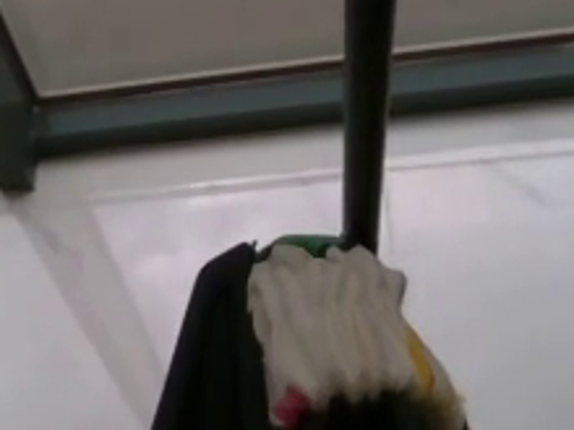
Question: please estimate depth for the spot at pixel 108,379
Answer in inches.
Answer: About 40.2 inches from the camera.

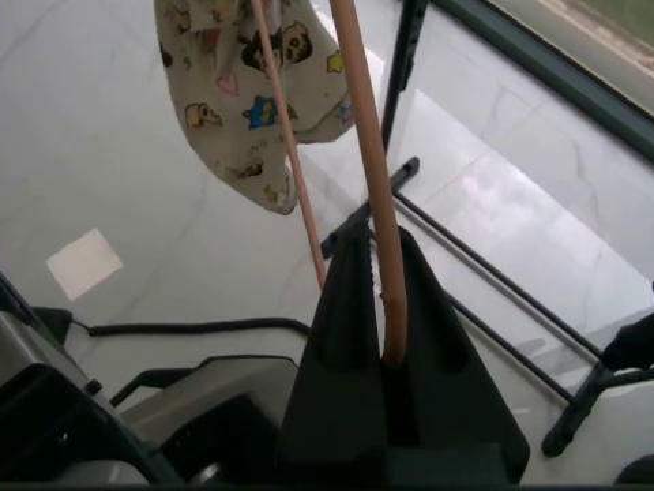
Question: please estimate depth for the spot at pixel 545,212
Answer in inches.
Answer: About 39.4 inches from the camera.

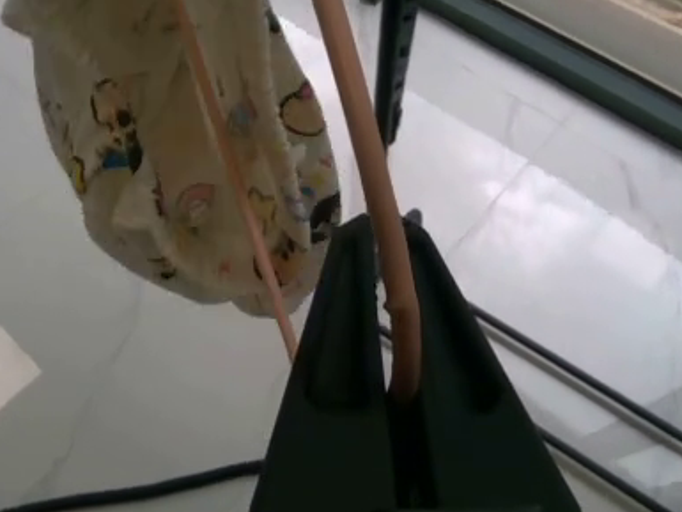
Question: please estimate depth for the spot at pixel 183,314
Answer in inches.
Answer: About 39.1 inches from the camera.

